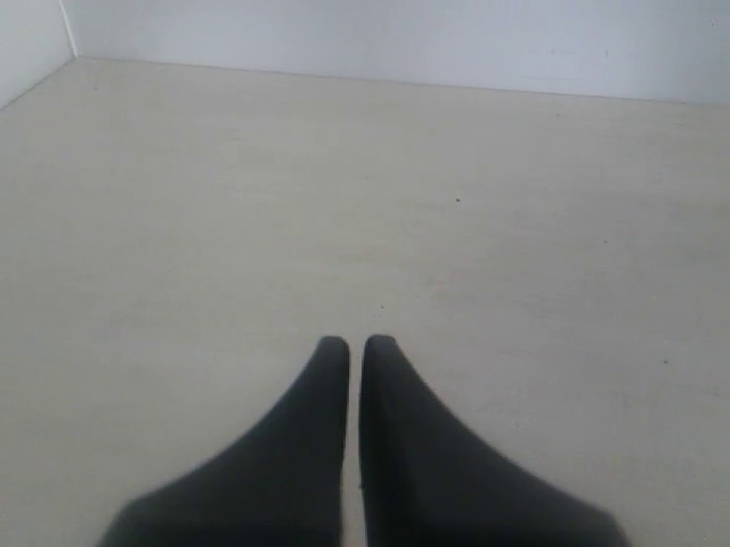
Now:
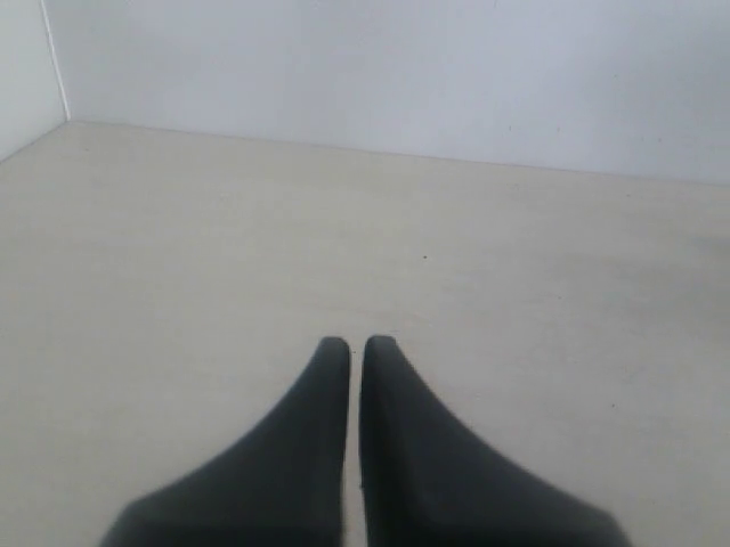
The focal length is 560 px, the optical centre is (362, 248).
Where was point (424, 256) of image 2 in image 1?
[455, 199]
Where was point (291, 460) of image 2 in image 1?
on the gripper
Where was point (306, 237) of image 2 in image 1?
[326, 181]
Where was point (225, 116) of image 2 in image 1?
[236, 48]
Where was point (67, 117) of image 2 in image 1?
[74, 54]
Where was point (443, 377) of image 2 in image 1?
[477, 333]
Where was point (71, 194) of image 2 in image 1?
[78, 138]
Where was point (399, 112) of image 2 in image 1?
[425, 36]
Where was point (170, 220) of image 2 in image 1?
[182, 165]
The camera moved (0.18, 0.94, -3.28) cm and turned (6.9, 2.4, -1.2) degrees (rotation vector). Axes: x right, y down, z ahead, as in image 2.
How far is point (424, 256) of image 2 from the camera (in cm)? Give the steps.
Match in image 1: (455, 199)
Lens distortion: small
With the camera's turn undone = (455, 199) rotated by (-6.9, -2.4, 1.2) degrees = (431, 268)
Shift in y = 268 - 256 = 12 px
Pixels from centre = 268 - 248 = 20 px
Depth = (focal length * move down - pixels from centre * move ahead) / shift = (560 * 0.94 - 20 * (-3.28)) / 12 = (526.4 - (-65.6)) / 12 = 592 / 12 = 49.3 cm
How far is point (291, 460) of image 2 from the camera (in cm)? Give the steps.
Match in image 1: it moves with the camera, so can't triangulate
Depth by eye: about 6.8 cm
